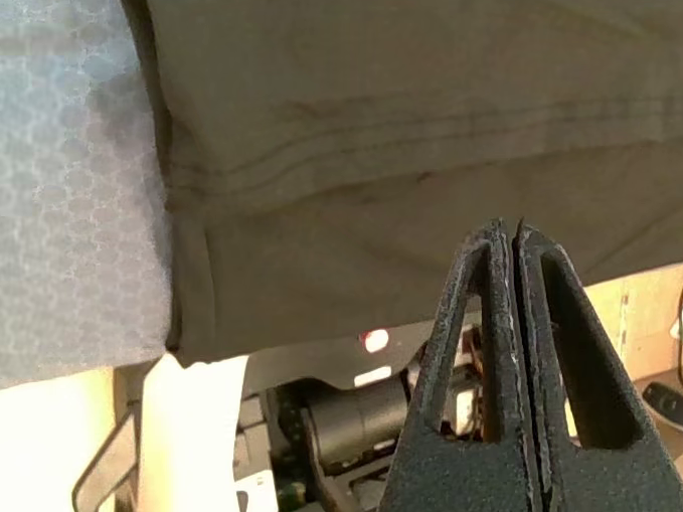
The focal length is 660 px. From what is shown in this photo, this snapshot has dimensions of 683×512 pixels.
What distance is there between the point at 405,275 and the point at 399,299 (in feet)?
0.040

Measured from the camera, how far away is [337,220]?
0.230 m

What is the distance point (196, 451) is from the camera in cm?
60.4

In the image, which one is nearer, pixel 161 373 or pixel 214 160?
pixel 214 160

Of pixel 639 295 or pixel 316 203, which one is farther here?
pixel 639 295

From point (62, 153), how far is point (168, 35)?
0.053 metres

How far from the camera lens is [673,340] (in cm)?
110.5

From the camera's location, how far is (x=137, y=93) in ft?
0.641

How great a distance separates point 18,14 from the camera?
17.7cm

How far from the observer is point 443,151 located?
8.80 inches

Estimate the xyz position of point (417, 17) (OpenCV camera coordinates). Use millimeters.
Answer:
(24, -74, 203)

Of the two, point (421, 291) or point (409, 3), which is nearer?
point (409, 3)

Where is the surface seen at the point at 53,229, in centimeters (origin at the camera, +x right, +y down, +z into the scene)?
(-8.2, -0.7, 20.5)

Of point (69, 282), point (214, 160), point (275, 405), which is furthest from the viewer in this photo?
point (275, 405)

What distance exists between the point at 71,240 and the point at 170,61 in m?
0.073

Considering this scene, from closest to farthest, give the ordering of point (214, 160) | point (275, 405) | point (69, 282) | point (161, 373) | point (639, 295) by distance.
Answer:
point (214, 160) < point (69, 282) < point (161, 373) < point (275, 405) < point (639, 295)

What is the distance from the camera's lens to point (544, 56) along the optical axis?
226mm

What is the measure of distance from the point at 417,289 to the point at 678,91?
0.458 ft

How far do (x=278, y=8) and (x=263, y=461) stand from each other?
579 millimetres

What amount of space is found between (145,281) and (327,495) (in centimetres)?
56.4

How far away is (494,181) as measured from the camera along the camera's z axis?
0.250 meters

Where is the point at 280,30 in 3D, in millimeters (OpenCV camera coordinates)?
(-16, -62, 184)

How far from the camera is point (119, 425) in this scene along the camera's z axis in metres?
0.610
